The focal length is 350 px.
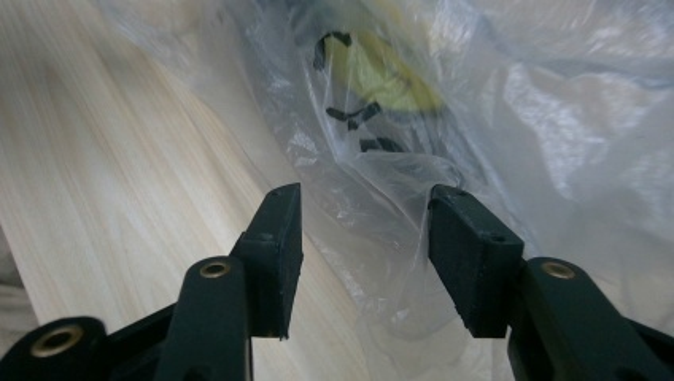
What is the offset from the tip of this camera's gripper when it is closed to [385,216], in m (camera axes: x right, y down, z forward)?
(0.020, 0.009, 0.094)

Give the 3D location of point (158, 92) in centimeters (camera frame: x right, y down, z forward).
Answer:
(-13.0, -7.1, 25.1)

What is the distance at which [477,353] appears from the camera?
0.19m

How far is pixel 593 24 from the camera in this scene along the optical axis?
257 millimetres

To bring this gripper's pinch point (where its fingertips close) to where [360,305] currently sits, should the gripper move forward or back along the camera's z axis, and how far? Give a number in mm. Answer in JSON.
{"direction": "forward", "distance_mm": 86}

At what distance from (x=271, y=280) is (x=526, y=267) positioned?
5.3cm

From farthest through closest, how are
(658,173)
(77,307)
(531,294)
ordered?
(658,173)
(77,307)
(531,294)

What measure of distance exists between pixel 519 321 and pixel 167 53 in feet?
0.94

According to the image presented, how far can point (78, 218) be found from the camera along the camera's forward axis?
22.0 centimetres

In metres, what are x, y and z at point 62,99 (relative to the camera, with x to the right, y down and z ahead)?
(-0.201, -0.067, 0.251)

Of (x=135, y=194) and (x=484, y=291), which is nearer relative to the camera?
(x=484, y=291)

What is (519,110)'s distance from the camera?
238 mm

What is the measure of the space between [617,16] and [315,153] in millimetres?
249

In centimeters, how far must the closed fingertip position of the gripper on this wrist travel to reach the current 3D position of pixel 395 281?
10.2

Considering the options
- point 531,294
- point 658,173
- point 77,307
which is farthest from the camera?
point 658,173

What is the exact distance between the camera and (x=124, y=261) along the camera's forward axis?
0.689 ft

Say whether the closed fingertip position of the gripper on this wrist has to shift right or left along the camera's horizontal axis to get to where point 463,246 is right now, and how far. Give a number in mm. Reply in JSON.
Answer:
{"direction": "right", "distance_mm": 21}

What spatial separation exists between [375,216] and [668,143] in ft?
0.67

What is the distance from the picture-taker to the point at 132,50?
26.5 centimetres

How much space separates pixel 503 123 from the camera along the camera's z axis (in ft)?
0.77

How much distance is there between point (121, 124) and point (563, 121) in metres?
0.31

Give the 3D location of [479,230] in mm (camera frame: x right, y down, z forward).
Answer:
(32, 9, 76)

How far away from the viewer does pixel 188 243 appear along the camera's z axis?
0.21 meters

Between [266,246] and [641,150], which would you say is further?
[641,150]

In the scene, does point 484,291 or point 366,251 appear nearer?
point 484,291

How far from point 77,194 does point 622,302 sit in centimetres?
34.5

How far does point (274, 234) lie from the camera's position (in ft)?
0.25
